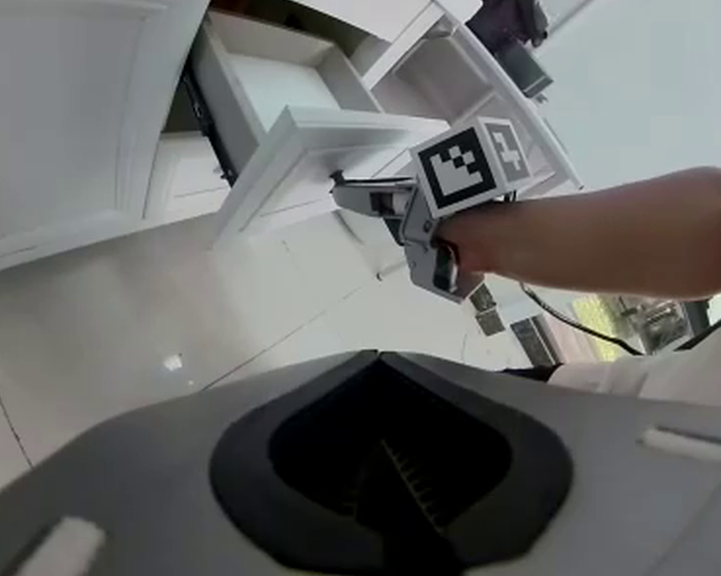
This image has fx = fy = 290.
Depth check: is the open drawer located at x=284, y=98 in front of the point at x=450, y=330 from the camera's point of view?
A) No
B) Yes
B
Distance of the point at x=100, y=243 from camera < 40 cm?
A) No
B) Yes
A
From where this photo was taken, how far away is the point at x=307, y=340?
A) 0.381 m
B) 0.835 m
B
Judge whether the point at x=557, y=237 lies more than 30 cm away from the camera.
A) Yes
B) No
B
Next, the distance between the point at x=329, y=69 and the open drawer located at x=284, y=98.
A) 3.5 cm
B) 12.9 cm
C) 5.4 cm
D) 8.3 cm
B
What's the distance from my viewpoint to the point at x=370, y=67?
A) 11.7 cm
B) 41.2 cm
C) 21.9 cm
B
